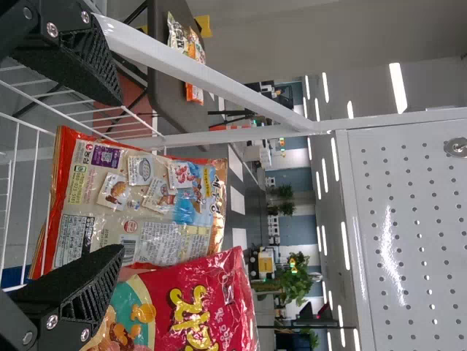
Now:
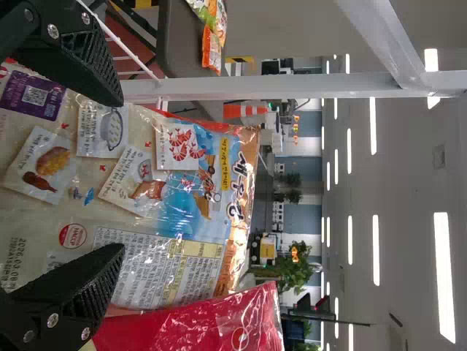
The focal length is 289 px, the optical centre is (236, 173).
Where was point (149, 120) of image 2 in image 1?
[163, 162]
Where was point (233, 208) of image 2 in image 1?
[213, 207]
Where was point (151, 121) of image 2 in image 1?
[164, 163]
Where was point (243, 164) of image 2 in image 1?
[217, 182]
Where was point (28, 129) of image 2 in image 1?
[105, 174]
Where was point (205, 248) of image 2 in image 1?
[199, 229]
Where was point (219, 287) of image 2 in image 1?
[209, 252]
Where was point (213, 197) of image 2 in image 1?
[201, 201]
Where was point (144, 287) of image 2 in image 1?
[168, 252]
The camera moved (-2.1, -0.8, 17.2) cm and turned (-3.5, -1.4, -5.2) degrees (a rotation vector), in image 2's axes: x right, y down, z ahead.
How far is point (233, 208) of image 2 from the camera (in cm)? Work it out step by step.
In image 1: (213, 207)
Lens distortion: small
Corrected for the turn = (213, 207) rotated by (3.5, 1.4, 5.2) degrees = (218, 187)
Shift in y = 187 - 208 = -21 px
Pixels from centre = 187 - 173 = 14 px
Depth = (focal length * move down - pixels from centre * move ahead) / shift = (289 * (-0.8) - 14 * 17.2) / (-21) = (-231.2 - 240.8) / (-21) = -472 / (-21) = 22.5 cm
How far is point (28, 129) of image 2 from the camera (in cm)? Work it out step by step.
In image 1: (105, 174)
Lens distortion: small
Corrected for the turn = (105, 174) rotated by (3.5, 1.4, 5.2) degrees = (114, 145)
Shift in x = 114 - 28 = 86 px
Pixels from centre = 114 - 236 = -122 px
Depth = (focal length * move right - pixels from centre * move ahead) / shift = (289 * (-2.1) - (-122) * 17.2) / 86 = (-606.9 - (-2098.4)) / 86 = 1491.5 / 86 = 17.3 cm
